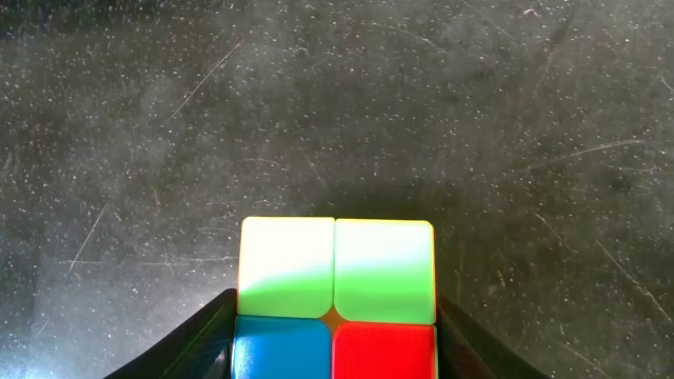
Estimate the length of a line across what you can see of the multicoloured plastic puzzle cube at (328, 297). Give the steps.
Physical size: about 4.9 cm
Edges: (238, 297), (435, 297)
Size in the image = 435 - 238 = 197 px
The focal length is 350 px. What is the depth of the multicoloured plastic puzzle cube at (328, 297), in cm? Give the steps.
Distance = focal length * physical size / size in the image = 350 * 4.9 / 197 = 8.7 cm
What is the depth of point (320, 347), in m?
0.081
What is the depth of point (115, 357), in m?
0.138
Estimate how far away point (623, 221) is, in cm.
12.8
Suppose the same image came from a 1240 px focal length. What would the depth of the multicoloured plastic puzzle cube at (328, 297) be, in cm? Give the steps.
Distance = focal length * physical size / size in the image = 1240 * 4.9 / 197 = 30.8 cm
